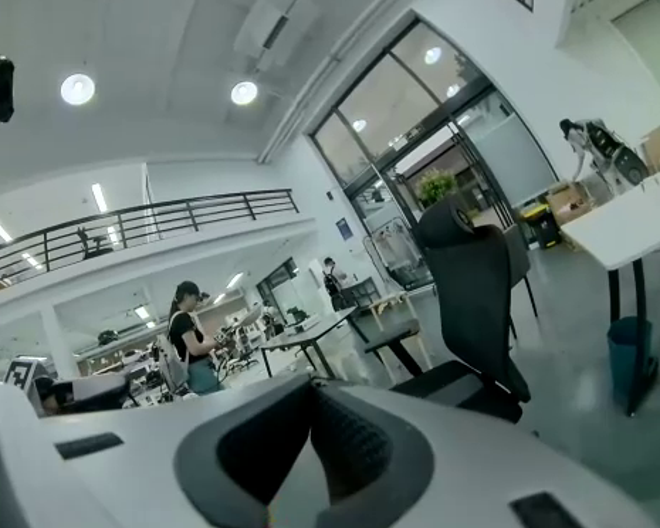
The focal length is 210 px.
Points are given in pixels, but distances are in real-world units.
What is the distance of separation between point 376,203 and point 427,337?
3005 mm

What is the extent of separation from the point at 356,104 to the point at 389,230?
9.172 feet

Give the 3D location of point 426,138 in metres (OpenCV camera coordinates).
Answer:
(1.749, -2.225, 3.383)

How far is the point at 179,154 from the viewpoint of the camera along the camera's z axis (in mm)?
3650

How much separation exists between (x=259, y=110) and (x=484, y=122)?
505.4 centimetres

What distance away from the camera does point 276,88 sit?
163.93 inches

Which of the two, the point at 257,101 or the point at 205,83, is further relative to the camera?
the point at 257,101

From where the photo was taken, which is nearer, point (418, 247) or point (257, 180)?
point (418, 247)

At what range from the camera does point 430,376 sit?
91.3cm

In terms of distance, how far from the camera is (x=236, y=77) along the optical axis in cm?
351.0

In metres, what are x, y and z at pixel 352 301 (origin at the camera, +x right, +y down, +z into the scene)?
(0.520, 0.850, 4.813)

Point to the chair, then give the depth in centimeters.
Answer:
[476, 291], 68.3 centimeters

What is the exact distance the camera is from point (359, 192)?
455.7cm

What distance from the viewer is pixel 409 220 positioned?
395.1 centimetres

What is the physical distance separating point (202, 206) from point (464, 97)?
16.378 ft

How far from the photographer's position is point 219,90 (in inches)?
141.34

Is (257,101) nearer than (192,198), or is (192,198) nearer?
(192,198)

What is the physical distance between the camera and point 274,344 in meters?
2.108
